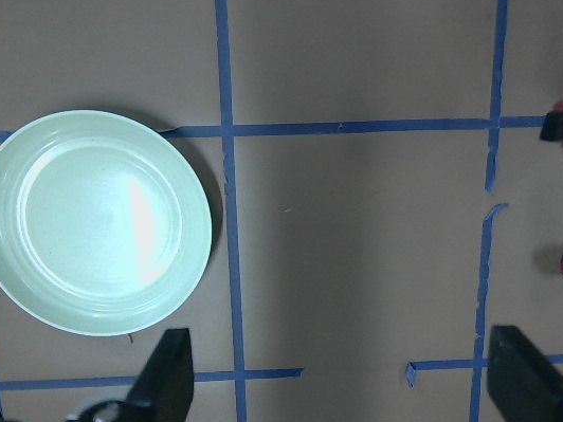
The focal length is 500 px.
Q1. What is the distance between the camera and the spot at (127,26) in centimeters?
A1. 41.7 cm

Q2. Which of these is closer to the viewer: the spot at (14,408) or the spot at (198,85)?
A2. The spot at (198,85)

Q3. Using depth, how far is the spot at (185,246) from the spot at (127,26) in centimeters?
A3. 19.1 cm

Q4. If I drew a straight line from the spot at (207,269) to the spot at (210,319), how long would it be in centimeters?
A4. 5.1 cm

